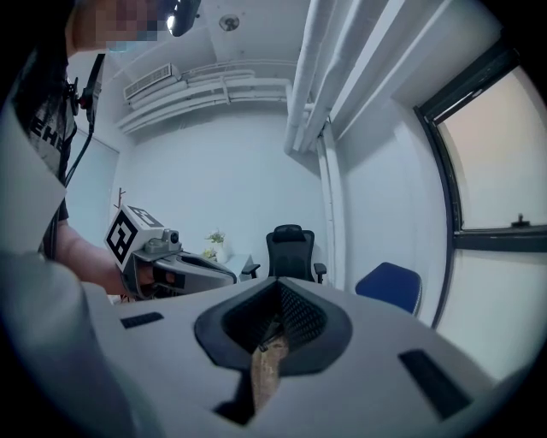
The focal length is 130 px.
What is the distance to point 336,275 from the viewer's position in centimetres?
103.8

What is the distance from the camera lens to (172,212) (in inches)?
61.10

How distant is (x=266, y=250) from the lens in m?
1.541

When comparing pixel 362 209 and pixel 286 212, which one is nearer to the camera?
pixel 362 209

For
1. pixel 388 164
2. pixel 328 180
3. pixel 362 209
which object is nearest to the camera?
pixel 388 164

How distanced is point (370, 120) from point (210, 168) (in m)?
1.865

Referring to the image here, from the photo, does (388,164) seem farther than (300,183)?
No

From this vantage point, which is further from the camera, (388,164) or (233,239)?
(233,239)

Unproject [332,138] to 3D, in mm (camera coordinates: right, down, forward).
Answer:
(554, -764, 1094)

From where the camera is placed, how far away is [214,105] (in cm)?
171.2

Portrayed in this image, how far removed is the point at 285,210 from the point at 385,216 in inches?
42.28

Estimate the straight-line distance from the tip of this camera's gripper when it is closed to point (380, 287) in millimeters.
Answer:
792

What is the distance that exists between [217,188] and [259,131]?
103.1 cm

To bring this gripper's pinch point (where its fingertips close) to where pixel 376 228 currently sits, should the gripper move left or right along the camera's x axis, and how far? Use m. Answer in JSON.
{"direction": "right", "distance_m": 0.785}

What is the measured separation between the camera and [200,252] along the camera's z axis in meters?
1.516

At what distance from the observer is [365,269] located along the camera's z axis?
0.957m

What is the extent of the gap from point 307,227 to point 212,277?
59.94 inches

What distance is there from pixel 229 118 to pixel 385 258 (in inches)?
101.73

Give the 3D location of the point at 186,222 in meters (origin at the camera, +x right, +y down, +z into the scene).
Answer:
(-1.210, 0.097, 1.546)

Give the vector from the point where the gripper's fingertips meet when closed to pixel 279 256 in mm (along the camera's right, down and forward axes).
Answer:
(53, 389, 1258)

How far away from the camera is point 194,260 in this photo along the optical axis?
0.634 feet

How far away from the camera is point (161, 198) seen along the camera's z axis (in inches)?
61.44

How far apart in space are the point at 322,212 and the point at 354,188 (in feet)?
1.874

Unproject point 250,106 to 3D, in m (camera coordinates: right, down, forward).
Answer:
(-0.409, -1.801, 1.724)

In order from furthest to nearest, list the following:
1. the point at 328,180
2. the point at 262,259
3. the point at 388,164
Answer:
the point at 262,259, the point at 328,180, the point at 388,164

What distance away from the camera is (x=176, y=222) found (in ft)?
5.062

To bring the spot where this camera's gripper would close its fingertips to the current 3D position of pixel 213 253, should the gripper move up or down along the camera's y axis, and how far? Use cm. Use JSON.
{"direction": "down", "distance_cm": 34.1}
